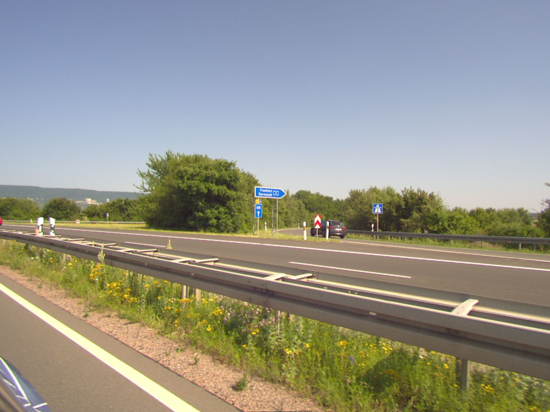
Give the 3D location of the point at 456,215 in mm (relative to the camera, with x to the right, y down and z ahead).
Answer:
(14783, 744, 27506)

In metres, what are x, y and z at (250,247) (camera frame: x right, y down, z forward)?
(-1.18, 1.90, 16.24)

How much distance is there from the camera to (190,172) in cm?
2928

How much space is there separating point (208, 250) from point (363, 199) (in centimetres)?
3188

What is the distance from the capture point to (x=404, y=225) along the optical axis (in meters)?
34.6

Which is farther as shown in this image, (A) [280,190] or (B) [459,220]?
(B) [459,220]

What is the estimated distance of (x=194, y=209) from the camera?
30633 millimetres

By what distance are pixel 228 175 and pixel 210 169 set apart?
1.88 meters

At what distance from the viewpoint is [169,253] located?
14277 millimetres

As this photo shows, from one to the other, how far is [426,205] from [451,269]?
23.3 metres

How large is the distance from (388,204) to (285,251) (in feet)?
81.0

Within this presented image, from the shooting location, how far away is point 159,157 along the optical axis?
48736 millimetres

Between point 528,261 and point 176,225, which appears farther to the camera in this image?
point 176,225

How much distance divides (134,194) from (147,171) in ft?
11.9

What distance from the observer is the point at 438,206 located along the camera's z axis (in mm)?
28400

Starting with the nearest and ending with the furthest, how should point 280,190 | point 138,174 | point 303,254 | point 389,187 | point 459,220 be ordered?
point 303,254, point 280,190, point 459,220, point 389,187, point 138,174

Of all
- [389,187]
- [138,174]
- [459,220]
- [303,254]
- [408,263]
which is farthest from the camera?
[138,174]

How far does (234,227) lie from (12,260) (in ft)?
72.2

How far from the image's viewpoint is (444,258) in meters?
12.0

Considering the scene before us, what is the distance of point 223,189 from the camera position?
94.9 feet

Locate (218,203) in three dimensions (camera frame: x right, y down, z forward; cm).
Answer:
(-535, -23, 3277)

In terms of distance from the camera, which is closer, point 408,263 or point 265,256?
point 408,263

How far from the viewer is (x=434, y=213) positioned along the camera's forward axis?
27.2m
